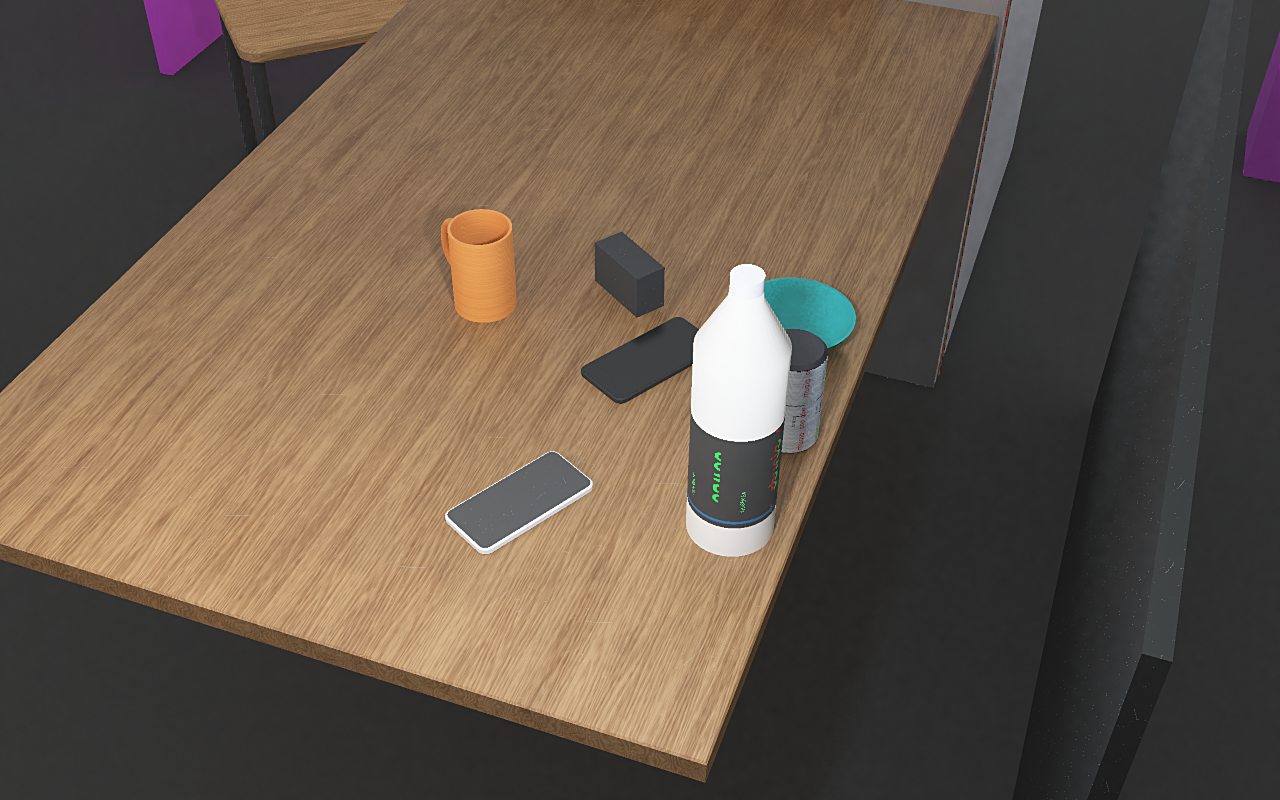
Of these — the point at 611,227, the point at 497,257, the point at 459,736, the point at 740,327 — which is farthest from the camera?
the point at 459,736

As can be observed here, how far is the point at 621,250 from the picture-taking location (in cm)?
171.8

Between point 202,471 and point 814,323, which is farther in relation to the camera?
point 814,323

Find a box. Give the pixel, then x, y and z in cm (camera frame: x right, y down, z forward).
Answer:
(629, 274), at (-1.2, -14.4, 169.0)

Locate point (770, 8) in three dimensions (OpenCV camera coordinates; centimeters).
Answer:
(20.3, -61.0, 229.4)

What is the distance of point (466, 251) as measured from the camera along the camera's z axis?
1.643 m

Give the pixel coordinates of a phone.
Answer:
(643,361)

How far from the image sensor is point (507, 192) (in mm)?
1908

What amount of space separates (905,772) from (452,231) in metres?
1.068

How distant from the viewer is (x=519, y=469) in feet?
4.977

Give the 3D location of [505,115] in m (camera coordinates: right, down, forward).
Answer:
(-0.187, -0.396, 2.050)

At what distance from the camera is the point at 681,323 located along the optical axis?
1.697 m

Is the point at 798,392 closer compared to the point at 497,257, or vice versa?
the point at 798,392

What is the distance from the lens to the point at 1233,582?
96.04 inches

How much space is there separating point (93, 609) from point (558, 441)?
1174 mm

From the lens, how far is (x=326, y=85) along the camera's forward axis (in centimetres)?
210.6

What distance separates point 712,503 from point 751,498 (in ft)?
0.124

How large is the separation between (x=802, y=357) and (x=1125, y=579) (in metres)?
0.394

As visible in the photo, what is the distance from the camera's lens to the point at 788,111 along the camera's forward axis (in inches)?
81.29
